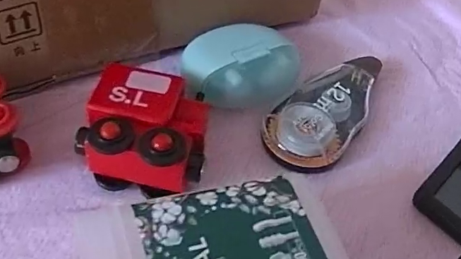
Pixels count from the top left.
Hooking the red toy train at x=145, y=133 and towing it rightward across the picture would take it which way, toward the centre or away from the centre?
toward the centre
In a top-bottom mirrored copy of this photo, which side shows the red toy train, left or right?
left
